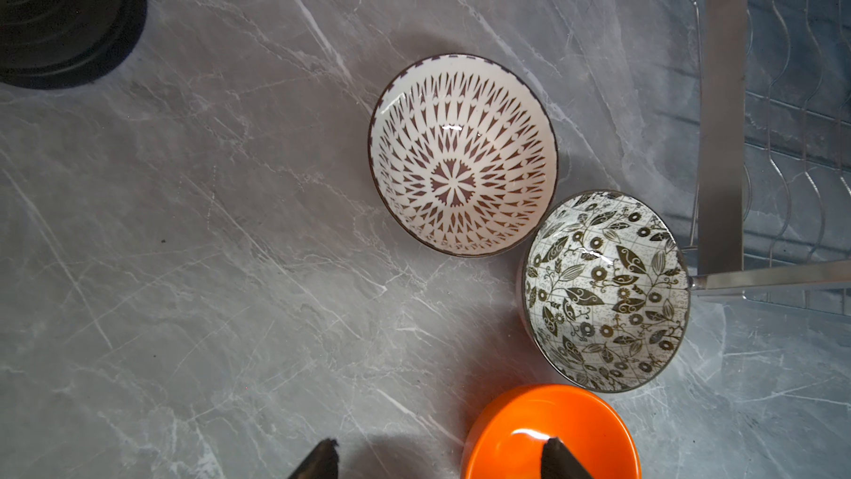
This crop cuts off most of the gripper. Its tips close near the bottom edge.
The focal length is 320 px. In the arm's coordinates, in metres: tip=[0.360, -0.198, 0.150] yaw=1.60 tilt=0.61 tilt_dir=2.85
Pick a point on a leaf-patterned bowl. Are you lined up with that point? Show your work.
Leaf-patterned bowl: pixel (604, 293)
Where the gripper would land if it went straight down: (402, 374)
Offset right in the picture ≈ 0.152 m
Offset up in the picture ≈ 0.054 m
Picture right, in the arm's axes = (cos(yaw), sin(yaw)) = (cos(1.60), sin(1.60)) = (-0.029, 1.000)
Picture up, in the arm's axes = (-sin(yaw), cos(yaw)) = (-1.000, -0.029)
Move = offset right × picture right + offset up × picture up = 0.152 × (-0.029, 1.000) + 0.054 × (-1.000, -0.029) = (-0.058, 0.150) m
Goal = tip + move = (0.360, -0.198) + (-0.058, 0.150) = (0.302, -0.048) m
Distance to move = √((-0.058)² + 0.150²) = 0.161 m
Lined up (within 0.02 m)? 0.161 ≥ 0.02, so no
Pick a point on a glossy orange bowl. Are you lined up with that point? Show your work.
Glossy orange bowl: pixel (538, 413)
Where the gripper would land if it went straight down: (402, 374)
Offset right in the picture ≈ 0.084 m
Offset up in the picture ≈ -0.020 m
Picture right, in the arm's axes = (cos(yaw), sin(yaw)) = (cos(1.60), sin(1.60)) = (-0.029, 1.000)
Picture up, in the arm's axes = (-sin(yaw), cos(yaw)) = (-1.000, -0.029)
Move = offset right × picture right + offset up × picture up = 0.084 × (-0.029, 1.000) + (-0.020) × (-1.000, -0.029) = (0.018, 0.085) m
Goal = tip + move = (0.360, -0.198) + (0.018, 0.085) = (0.378, -0.113) m
Distance to move = √(0.018² + 0.085²) = 0.087 m
Lined up (within 0.02 m)? 0.087 ≥ 0.02, so no
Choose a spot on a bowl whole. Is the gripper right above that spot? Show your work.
Bowl whole: pixel (462, 151)
Where the gripper would land if it went straight down: (402, 374)
Offset right in the picture ≈ 0.039 m
Offset up in the picture ≈ 0.148 m
Picture right, in the arm's axes = (cos(yaw), sin(yaw)) = (cos(1.60), sin(1.60)) = (-0.029, 1.000)
Picture up, in the arm's axes = (-sin(yaw), cos(yaw)) = (-1.000, -0.029)
Move = offset right × picture right + offset up × picture up = 0.039 × (-0.029, 1.000) + 0.148 × (-1.000, -0.029) = (-0.149, 0.035) m
Goal = tip + move = (0.360, -0.198) + (-0.149, 0.035) = (0.211, -0.163) m
Distance to move = √((-0.149)² + 0.035²) = 0.153 m
Lined up (within 0.02 m)? 0.153 ≥ 0.02, so no
